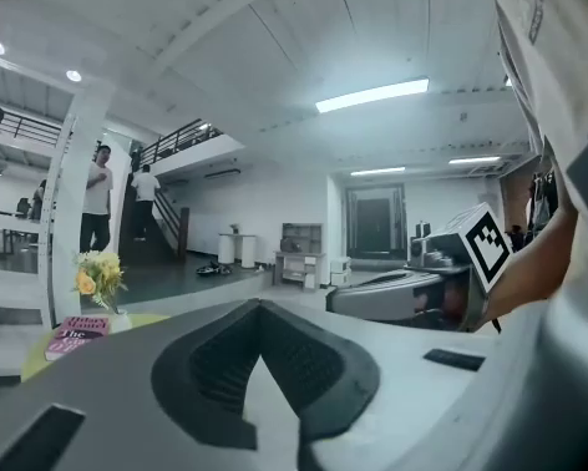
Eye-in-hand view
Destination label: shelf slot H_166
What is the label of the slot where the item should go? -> Shelf slot H_166
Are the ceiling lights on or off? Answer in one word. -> On
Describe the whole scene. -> This is a wide view of a large, bright indoor space with white walls, a staircase and an upper level with railings. People in white tops are near the stairs on the left, and a small table with a book and a bouquet stands in the left foreground. Dark gripper fingers are at the bottom, and another device with a black and white marker is held on the right.
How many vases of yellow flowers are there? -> There is one vase of yellow flowers.
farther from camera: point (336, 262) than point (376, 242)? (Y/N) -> N
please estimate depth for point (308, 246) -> 3.96 m
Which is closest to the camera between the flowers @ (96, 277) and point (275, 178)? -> The flowers @ (96, 277)
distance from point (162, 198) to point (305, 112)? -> 4.28 m
